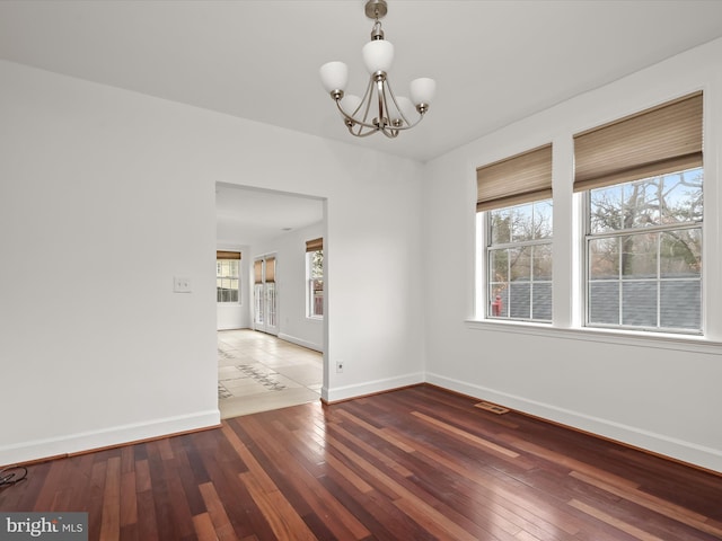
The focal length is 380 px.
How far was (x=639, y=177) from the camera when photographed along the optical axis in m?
2.73

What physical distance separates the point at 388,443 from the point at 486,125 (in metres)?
3.00

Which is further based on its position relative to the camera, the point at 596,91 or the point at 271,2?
the point at 596,91

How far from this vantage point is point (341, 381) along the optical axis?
12.9ft

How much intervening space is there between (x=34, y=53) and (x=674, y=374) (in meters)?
4.74

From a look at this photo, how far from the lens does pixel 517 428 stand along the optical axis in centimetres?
311

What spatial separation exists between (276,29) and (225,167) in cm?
137

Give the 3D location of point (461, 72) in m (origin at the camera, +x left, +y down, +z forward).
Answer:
(-0.73, -1.44, 2.75)

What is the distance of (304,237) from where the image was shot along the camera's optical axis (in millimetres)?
7879

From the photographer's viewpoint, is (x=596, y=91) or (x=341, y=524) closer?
(x=341, y=524)

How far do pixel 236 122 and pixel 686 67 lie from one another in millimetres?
3388

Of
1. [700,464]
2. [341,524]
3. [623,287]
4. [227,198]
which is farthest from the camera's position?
[227,198]

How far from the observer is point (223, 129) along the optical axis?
3334 millimetres

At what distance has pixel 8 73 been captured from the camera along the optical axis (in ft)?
8.43

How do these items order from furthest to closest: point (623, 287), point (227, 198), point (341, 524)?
point (227, 198) → point (623, 287) → point (341, 524)

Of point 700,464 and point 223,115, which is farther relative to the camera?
point 223,115

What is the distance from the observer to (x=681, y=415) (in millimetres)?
2506

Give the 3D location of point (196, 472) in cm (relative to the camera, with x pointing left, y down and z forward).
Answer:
(105, 129, 242)

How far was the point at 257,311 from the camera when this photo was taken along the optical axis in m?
10.6

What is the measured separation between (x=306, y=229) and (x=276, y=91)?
4894 mm

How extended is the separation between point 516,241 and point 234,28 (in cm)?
296

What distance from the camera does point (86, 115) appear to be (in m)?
2.80

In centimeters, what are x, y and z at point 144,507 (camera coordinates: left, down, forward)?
(117, 128, 204)
